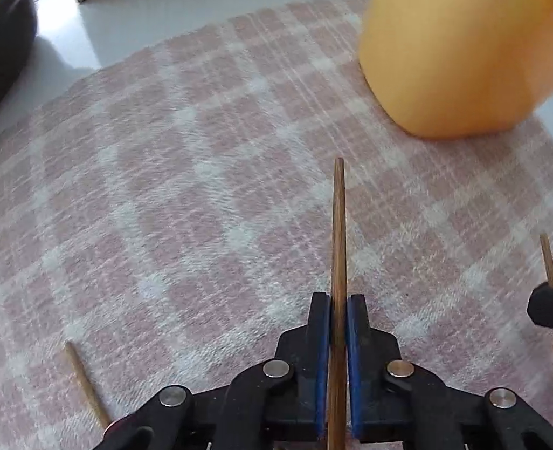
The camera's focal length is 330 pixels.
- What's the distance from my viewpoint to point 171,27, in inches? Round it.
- About 8 inches.
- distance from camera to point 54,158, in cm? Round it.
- About 16 centimetres.
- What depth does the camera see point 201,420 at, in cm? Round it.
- About 7 centimetres.
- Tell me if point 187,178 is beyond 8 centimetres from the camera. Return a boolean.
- True
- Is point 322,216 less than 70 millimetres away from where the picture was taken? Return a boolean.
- False
